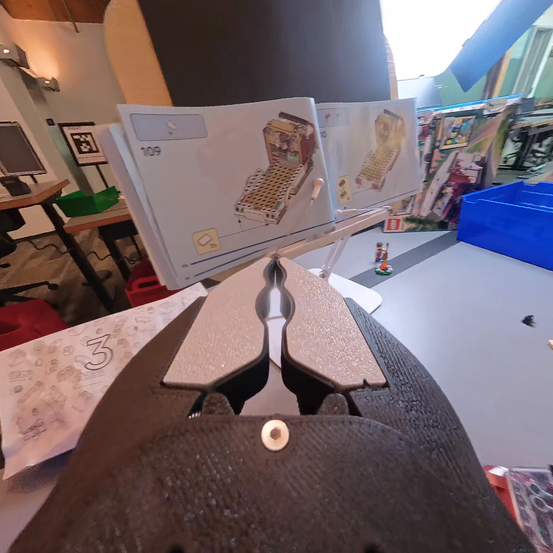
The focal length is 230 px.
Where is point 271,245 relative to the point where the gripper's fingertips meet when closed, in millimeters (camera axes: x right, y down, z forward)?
(-5, -22, 90)

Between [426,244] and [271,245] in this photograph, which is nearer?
[271,245]

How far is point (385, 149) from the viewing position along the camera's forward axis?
0.31 m

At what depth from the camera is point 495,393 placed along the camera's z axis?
0.835 feet

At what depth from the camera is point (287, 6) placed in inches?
8.75

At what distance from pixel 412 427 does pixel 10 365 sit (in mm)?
394

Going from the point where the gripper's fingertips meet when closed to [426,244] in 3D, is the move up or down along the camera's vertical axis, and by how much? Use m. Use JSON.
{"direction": "up", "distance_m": 0.067}

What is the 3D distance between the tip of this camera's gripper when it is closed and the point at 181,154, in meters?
0.12

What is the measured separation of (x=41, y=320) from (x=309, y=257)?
5.506 feet

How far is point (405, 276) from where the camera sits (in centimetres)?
45.3

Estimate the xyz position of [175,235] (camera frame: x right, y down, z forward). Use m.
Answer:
(-0.084, -0.034, 0.193)

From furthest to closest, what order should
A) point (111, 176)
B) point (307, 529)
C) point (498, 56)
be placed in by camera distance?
point (111, 176), point (498, 56), point (307, 529)

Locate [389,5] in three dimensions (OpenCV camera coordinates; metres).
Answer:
(0.190, -0.458, 0.391)

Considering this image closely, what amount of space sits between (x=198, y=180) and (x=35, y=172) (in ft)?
7.67

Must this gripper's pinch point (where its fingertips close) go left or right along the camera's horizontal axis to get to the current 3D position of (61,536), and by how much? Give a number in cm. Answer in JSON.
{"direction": "left", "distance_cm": 3.4}

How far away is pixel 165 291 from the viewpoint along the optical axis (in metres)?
1.50

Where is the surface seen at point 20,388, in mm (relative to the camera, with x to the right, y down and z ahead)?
(-277, 122, 251)

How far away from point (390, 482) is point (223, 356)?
49 mm

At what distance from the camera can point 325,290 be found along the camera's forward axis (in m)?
0.10

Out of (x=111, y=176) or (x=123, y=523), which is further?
(x=111, y=176)

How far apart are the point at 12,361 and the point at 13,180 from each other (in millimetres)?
1384

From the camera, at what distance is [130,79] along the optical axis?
17.0 centimetres

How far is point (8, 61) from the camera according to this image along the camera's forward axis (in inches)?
119.26

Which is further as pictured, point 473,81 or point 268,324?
point 473,81

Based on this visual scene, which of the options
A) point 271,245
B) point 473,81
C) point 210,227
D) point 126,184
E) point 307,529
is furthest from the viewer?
point 473,81

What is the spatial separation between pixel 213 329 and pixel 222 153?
0.571 ft

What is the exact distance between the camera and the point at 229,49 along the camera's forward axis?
20.0 centimetres
